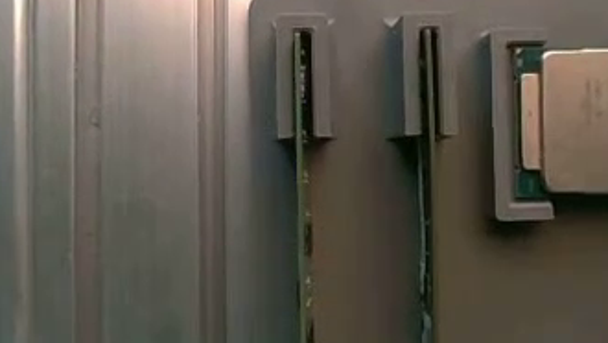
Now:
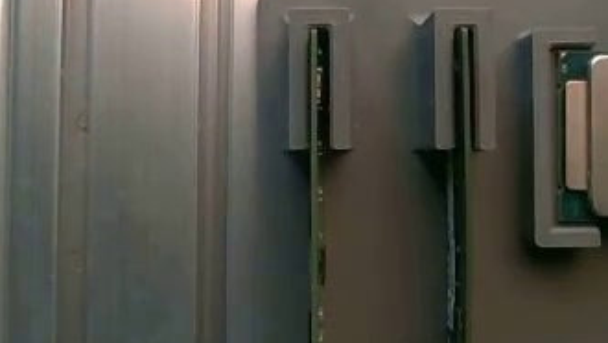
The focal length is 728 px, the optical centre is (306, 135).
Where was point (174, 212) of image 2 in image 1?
[177, 197]
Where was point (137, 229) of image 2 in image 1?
[145, 212]
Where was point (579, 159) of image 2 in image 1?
[533, 142]
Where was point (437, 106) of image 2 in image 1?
[406, 97]
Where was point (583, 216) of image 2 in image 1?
[537, 193]
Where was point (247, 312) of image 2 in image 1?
[244, 284]
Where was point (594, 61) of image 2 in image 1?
[545, 56]
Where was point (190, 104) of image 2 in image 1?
[190, 100]
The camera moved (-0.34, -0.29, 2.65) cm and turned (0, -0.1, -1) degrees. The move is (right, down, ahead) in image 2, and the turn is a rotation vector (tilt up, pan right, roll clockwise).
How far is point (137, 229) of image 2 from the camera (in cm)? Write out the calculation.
In image 1: (145, 212)
Lens distortion: small
Corrected for the turn = (145, 212) rotated by (0, 0.1, 1) degrees = (145, 209)
Shift in y = 209 - 229 = -20 px
Pixels from centre = 209 - 135 = 74 px
Depth = (focal length × move down - pixels from centre × move ahead) / shift = (728 × (-0.29) - 74 × 2.65) / (-20) = (-211.12 - 196.1) / (-20) = -407.22 / (-20) = 20.4 cm
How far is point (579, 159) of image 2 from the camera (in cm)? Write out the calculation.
In image 1: (533, 142)
Lens distortion: small
Corrected for the turn = (533, 142) rotated by (0, 0.1, 1) degrees = (534, 146)
Shift in x = 534 - 579 = -45 px
Pixels from centre = 534 - 306 = 228 px
Depth = (focal length × move right - pixels from centre × move ahead) / shift = (728 × (-0.34) - 228 × 2.65) / (-45) = (-247.52 - 604.2) / (-45) = -851.72 / (-45) = 18.9 cm
